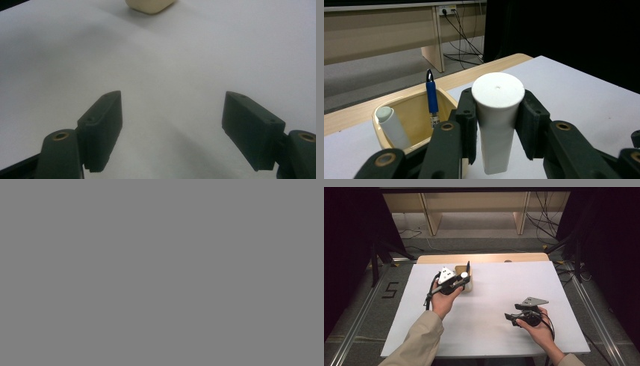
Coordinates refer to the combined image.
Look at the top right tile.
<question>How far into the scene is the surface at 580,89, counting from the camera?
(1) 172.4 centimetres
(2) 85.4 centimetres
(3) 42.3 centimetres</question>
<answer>3</answer>
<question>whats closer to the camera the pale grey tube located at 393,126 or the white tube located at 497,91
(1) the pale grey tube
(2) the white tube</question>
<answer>2</answer>
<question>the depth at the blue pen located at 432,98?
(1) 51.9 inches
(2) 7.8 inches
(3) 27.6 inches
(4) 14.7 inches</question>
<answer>2</answer>
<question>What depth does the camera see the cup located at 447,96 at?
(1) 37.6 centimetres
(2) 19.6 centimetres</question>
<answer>2</answer>
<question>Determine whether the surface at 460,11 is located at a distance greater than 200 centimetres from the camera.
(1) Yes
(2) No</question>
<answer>2</answer>
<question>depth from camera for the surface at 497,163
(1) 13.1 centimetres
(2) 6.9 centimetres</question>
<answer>1</answer>
